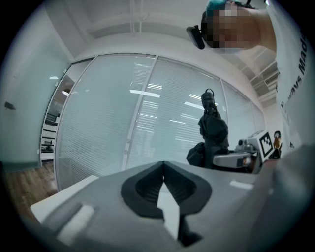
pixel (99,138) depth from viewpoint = 58 cm
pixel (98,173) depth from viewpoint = 52 cm
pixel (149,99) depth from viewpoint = 72 cm
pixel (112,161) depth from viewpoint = 56 cm
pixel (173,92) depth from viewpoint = 78 cm
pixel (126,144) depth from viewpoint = 60 cm
